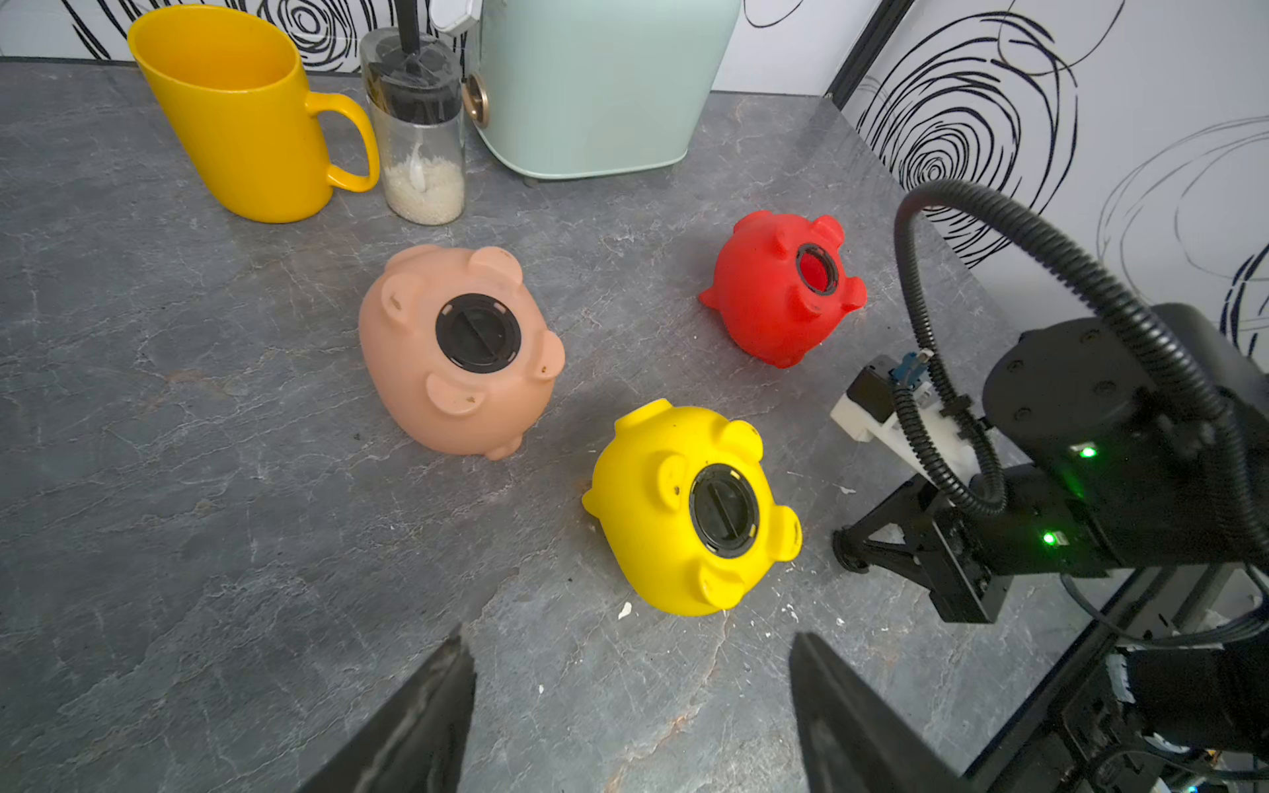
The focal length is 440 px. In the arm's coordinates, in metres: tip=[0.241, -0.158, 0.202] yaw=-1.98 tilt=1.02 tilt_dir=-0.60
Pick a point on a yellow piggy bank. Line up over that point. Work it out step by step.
Yellow piggy bank: at (638, 542)
Spot straight below the gripper: (529, 666)
Gap right in the image: about 0.041 m
Gap up in the image: about 0.053 m
Image right, in the arm's axes = (cos(yaw), sin(yaw)) = (cos(-1.98), sin(-1.98)) = (-0.398, -0.917)
Image up, in the arm's axes = (-sin(yaw), cos(yaw)) = (0.917, -0.398)
Move = gap right * image right + gap up * image up = 0.041 * (-0.398, -0.917) + 0.053 * (0.917, -0.398) = (0.032, -0.059) m
Goal = tip + move = (0.241, -0.158) + (0.032, -0.059) = (0.273, -0.217) m
Length of the move = sqrt(0.032^2 + (-0.059)^2) = 0.067 m
Lined up before the move (within 0.02 m)? 0.067 >= 0.02, so no
